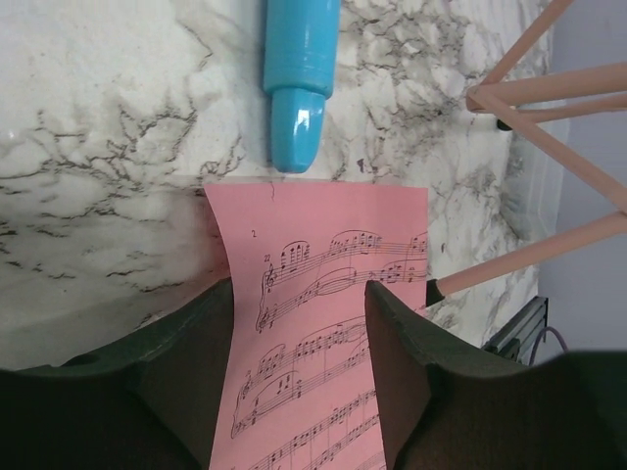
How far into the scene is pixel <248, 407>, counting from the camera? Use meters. 0.185 m
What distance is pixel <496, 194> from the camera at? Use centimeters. 47.3 cm
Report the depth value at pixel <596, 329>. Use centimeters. 69.9 cm
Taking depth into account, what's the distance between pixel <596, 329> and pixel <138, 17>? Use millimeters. 844 mm
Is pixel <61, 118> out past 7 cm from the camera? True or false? true
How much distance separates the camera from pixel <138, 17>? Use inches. 5.3 in
